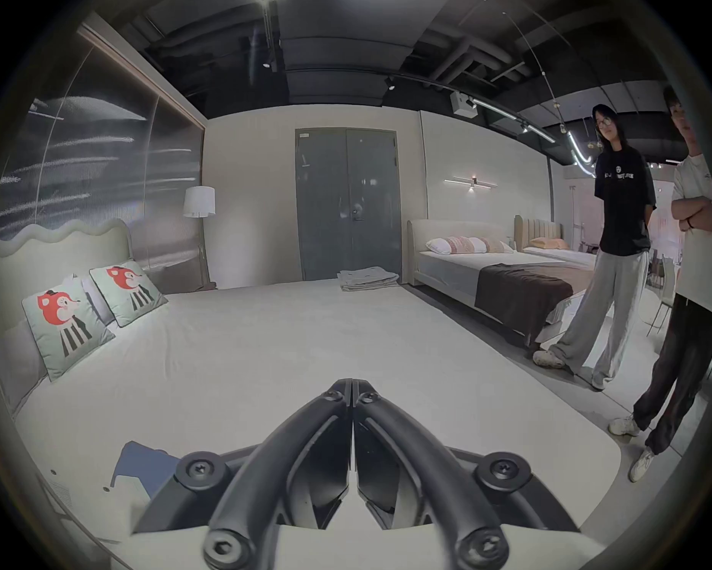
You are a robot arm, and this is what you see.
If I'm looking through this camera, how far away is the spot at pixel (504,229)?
Roughly 332 centimetres
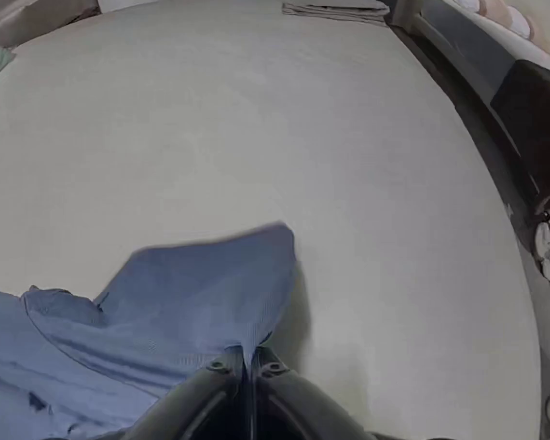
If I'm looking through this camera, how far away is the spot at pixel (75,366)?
Roughly 16 centimetres
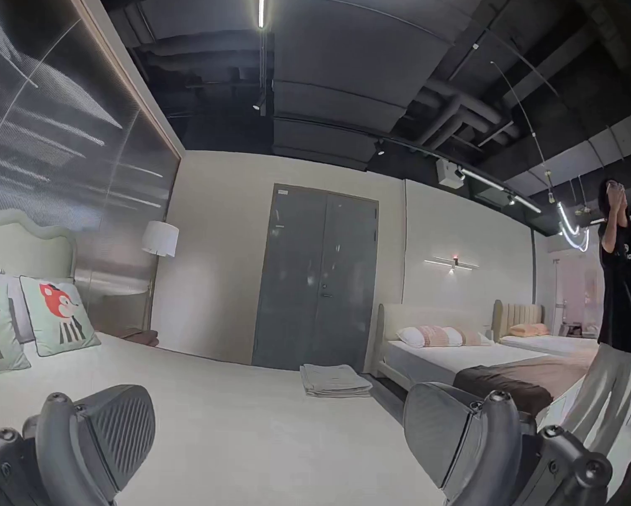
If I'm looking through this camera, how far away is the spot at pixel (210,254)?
Roughly 271 centimetres
